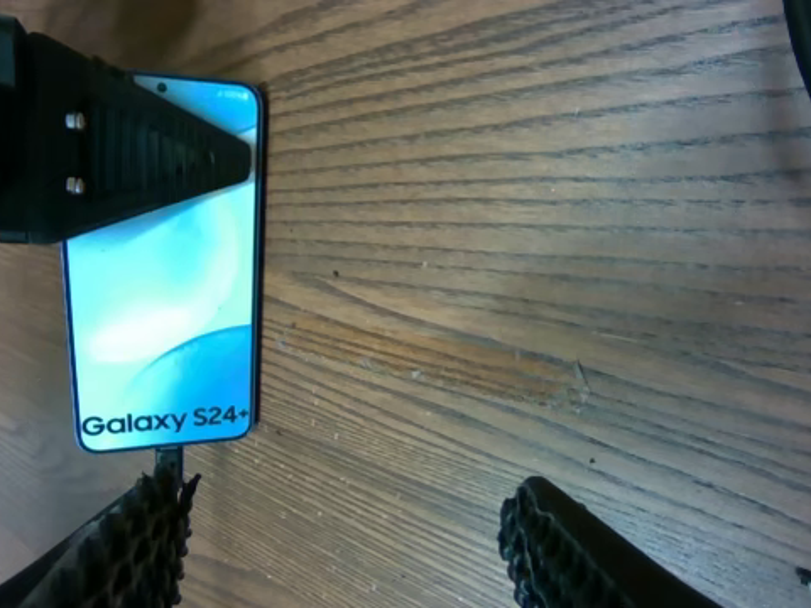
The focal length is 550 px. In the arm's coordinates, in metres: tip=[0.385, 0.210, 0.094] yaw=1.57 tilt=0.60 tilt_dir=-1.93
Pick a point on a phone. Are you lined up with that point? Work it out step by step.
Phone: at (161, 271)
Going straight down, the gripper lands at: (534, 349)
Error right in the picture ≈ -0.149 m
Error up in the picture ≈ 0.016 m
Picture right, in the arm's axes = (cos(yaw), sin(yaw)) = (cos(1.57), sin(1.57)) = (0.001, 1.000)
Picture up, in the arm's axes = (-sin(yaw), cos(yaw)) = (-1.000, 0.001)
Move = error right * picture right + error up * picture up = -0.149 * (0.001, 1.000) + 0.016 * (-1.000, 0.001) = (-0.016, -0.149) m
Target = tip + move = (0.385, 0.210) + (-0.016, -0.149) = (0.369, 0.061) m
Length of the move = sqrt((-0.016)^2 + (-0.149)^2) = 0.150 m
Lined up (within 0.02 m)? 0.150 >= 0.02, so no
